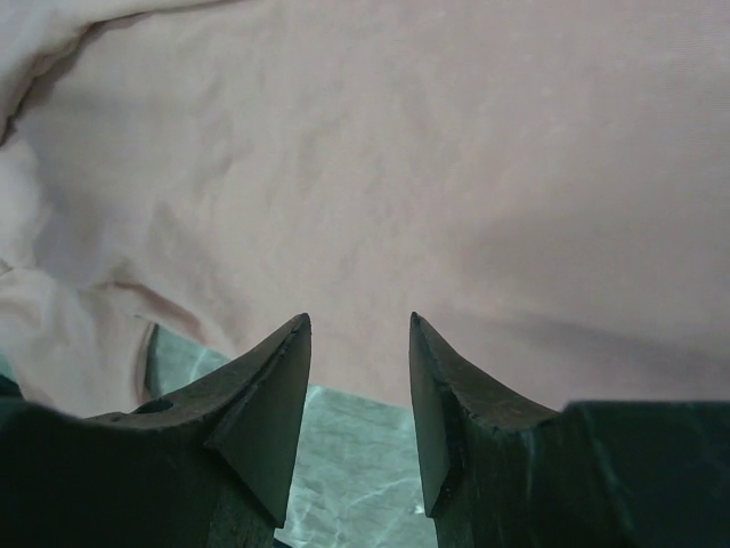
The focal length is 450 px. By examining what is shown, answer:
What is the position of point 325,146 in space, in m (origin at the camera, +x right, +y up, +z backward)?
(-0.024, 0.062, -0.223)

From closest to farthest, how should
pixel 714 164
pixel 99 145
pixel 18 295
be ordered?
pixel 714 164 < pixel 99 145 < pixel 18 295

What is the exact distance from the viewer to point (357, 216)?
22.2cm

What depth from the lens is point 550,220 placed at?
0.592 ft

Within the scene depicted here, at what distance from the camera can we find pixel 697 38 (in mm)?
149

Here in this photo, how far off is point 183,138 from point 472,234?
0.182m

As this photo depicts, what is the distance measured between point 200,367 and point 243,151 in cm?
14.7

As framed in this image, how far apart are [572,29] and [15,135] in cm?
40.2

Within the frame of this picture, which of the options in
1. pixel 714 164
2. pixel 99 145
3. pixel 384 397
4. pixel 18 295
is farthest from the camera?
pixel 18 295

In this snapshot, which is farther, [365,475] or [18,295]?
[18,295]

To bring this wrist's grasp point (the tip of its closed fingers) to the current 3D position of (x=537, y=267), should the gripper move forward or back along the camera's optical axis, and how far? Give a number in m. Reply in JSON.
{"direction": "forward", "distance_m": 0.037}

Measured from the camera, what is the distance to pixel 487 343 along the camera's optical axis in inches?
7.96

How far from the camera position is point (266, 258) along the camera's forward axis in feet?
0.832

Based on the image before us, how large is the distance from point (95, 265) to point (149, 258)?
0.050 m

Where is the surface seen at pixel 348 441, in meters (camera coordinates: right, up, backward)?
(-0.015, -0.095, -0.251)

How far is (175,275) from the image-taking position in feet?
0.955

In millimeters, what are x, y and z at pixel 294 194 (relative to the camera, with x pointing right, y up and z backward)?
(-42, 41, -237)

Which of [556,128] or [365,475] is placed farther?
[365,475]

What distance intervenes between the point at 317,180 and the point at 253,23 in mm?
87

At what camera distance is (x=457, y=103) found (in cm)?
18.9

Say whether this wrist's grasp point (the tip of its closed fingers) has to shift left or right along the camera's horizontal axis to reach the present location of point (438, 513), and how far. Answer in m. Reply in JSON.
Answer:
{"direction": "right", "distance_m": 0.017}

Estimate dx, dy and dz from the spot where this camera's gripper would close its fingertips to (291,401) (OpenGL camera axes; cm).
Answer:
(-1.7, -1.6, 3.0)

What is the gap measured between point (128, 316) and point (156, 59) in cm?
17.8

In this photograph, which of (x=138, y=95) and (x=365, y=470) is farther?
(x=138, y=95)

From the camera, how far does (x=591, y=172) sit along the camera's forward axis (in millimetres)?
170

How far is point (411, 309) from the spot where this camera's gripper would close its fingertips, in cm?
7.2

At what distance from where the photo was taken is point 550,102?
17.3cm
